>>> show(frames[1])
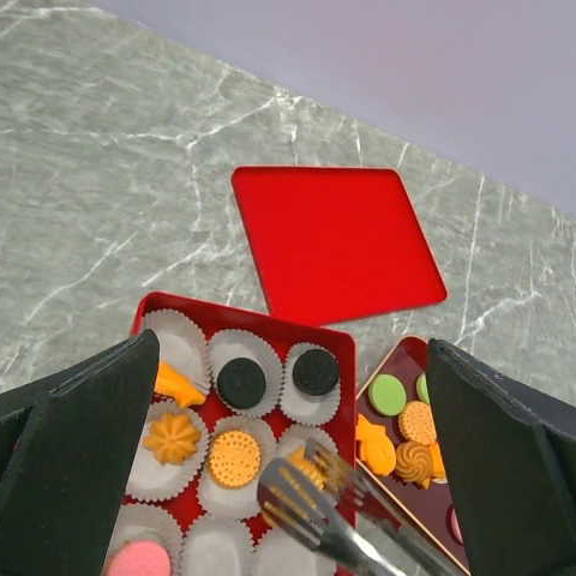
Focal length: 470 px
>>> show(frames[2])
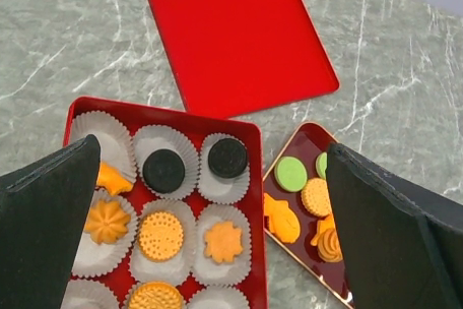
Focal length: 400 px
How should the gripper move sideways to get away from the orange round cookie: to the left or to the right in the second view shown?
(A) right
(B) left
(A) right
